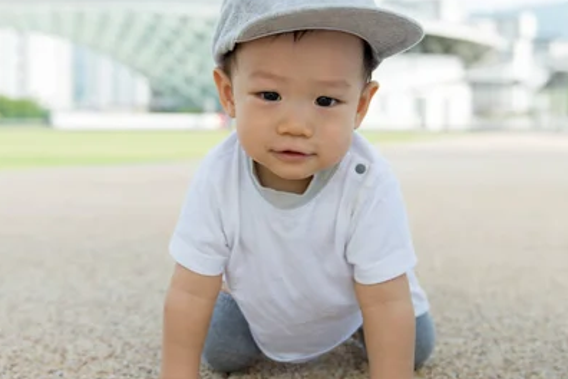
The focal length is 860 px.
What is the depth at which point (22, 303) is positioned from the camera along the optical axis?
9.24ft

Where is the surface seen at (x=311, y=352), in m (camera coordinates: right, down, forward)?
(0.06, 0.37, 1.98)

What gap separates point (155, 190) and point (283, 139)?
6095 millimetres

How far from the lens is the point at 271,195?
1731 mm

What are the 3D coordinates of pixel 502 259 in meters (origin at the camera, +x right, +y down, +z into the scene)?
(0.98, 0.31, 3.85)

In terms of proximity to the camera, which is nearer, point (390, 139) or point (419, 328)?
point (419, 328)

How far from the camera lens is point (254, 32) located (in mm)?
1522

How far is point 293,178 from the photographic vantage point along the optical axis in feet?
5.48

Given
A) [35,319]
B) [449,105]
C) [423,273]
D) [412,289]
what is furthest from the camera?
[449,105]

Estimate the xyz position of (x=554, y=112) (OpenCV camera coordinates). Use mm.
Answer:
(16680, -4735, 53161)

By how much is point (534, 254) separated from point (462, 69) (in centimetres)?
5578

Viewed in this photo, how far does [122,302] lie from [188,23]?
4743 centimetres

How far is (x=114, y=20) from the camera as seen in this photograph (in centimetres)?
5003

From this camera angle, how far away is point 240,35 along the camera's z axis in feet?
4.99

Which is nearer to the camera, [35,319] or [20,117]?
[35,319]

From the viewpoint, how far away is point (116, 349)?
2224mm

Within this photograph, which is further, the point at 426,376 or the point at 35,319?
the point at 35,319

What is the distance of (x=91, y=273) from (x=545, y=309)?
1.74 meters

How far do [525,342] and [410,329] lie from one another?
2.52 ft

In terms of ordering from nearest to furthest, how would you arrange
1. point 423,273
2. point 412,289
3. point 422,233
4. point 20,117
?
1. point 412,289
2. point 423,273
3. point 422,233
4. point 20,117

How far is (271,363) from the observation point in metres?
2.12

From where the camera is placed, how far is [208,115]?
4254 cm

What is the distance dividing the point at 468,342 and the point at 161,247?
217 centimetres
